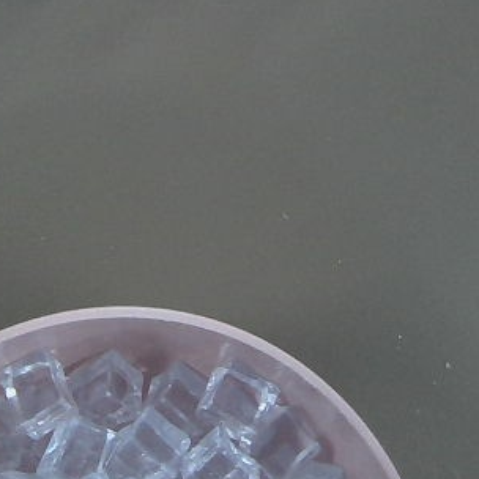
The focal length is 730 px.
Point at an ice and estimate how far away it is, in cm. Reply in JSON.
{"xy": [104, 386], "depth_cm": 28.3}
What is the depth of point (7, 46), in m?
0.34
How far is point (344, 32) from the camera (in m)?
0.35
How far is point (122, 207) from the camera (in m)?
0.33
